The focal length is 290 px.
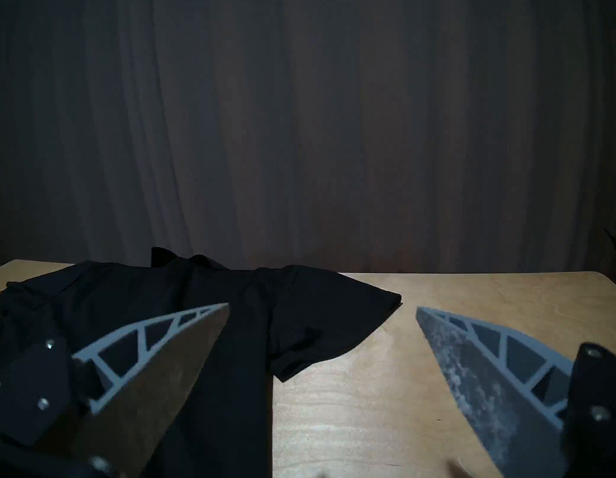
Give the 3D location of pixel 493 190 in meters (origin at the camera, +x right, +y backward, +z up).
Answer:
(0.586, -0.843, 0.150)

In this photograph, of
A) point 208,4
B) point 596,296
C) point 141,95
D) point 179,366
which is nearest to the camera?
point 179,366

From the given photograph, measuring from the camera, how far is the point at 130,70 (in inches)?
37.07

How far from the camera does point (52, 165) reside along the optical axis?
1.151 meters

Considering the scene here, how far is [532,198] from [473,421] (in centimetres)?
101.3

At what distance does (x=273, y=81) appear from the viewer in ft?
2.978

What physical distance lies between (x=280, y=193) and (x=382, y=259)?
44.8 centimetres

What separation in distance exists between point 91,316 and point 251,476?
1.041 ft

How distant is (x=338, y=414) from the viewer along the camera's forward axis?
8.65 inches

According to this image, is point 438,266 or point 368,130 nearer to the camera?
point 368,130

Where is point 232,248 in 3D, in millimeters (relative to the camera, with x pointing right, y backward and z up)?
(-304, -1160, -38)

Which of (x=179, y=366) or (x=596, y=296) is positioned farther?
(x=596, y=296)

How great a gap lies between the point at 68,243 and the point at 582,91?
83.77 inches

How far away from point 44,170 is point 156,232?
2.200 ft

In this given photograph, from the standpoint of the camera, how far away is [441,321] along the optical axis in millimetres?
95

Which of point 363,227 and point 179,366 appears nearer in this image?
point 179,366

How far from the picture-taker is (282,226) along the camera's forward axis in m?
1.096

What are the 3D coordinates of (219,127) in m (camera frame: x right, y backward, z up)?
(-0.316, -0.990, 0.390)

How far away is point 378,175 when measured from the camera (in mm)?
951

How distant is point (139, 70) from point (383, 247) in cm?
108.8

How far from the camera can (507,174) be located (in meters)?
0.813

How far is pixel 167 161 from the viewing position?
41.20 inches

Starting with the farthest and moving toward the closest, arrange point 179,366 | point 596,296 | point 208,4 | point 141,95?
point 141,95
point 208,4
point 596,296
point 179,366
